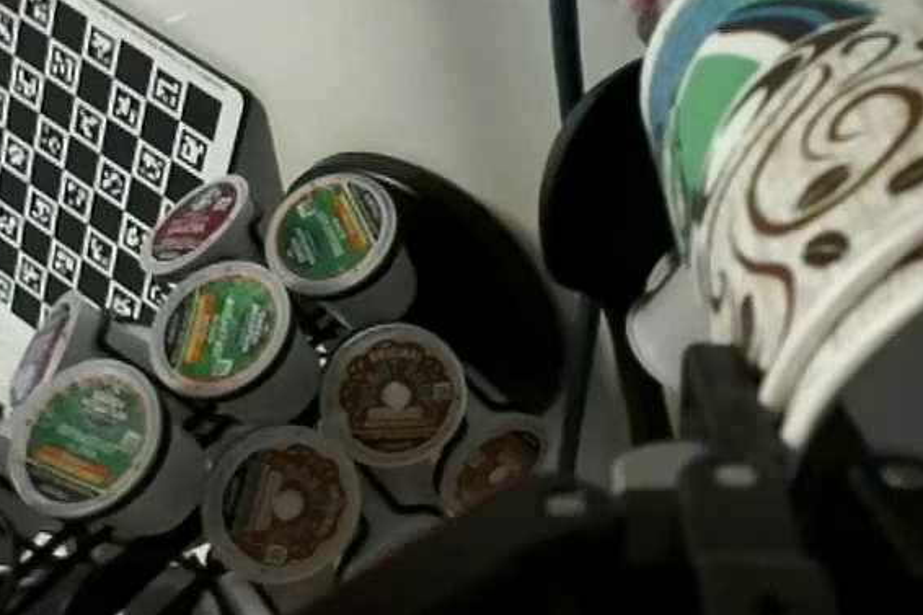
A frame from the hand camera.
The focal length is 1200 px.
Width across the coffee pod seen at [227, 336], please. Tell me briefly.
The physical width of the coffee pod seen at [227, 336] comes out to 5.8 centimetres.
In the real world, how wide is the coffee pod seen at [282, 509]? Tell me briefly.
Measured across, the coffee pod seen at [282, 509] comes to 4.9 centimetres.
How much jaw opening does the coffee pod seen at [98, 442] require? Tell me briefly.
Measured across, the coffee pod seen at [98, 442] comes to 6.0 centimetres.
